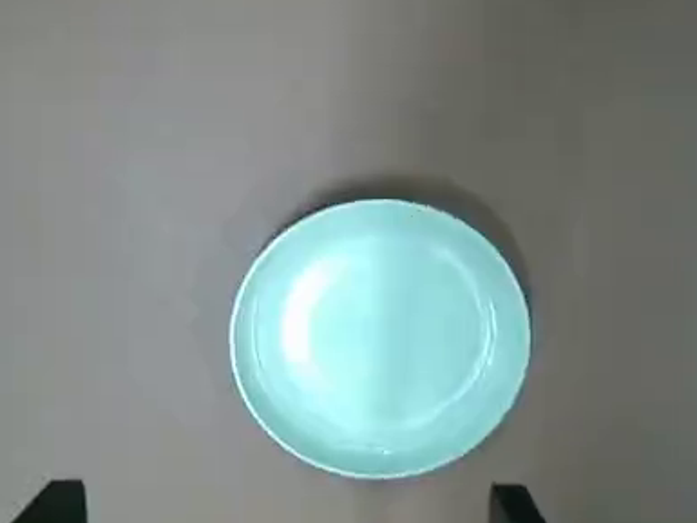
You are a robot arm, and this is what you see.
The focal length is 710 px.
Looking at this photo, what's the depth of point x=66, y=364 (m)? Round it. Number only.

0.50

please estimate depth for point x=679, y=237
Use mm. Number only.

476

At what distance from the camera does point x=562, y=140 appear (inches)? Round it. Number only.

18

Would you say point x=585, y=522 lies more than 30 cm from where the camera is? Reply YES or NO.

YES

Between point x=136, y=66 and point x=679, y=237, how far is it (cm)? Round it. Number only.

38

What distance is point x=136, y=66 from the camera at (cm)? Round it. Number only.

45

